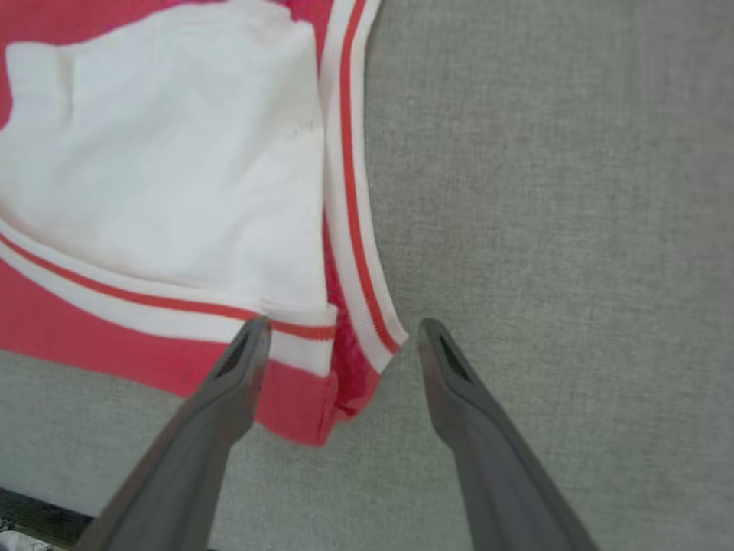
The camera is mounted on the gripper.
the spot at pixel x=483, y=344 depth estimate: 0.12m
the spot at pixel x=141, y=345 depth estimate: 0.13m
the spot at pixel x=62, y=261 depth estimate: 0.13m
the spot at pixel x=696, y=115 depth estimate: 0.12m
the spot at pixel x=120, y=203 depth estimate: 0.13m
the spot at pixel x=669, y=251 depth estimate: 0.12m
